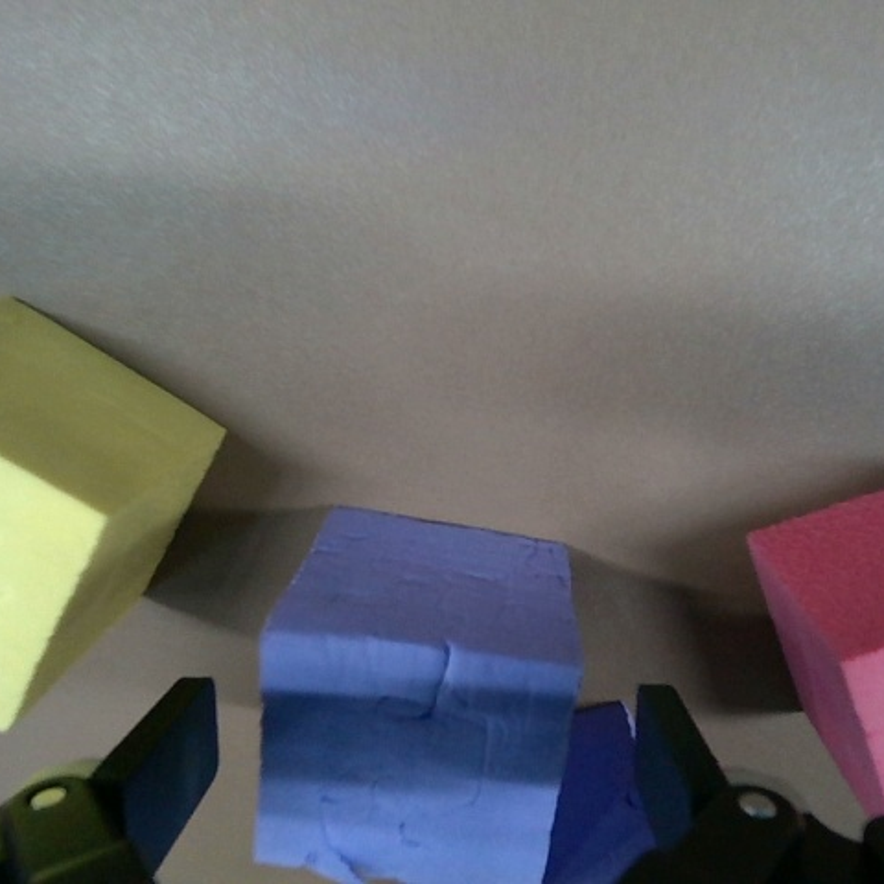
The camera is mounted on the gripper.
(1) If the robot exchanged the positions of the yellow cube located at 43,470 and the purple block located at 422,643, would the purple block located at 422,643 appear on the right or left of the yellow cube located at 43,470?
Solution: Left.
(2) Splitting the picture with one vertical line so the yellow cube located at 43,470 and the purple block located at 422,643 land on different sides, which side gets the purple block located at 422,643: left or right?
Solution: Right.
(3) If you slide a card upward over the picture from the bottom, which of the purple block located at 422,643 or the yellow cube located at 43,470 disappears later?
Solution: The yellow cube.
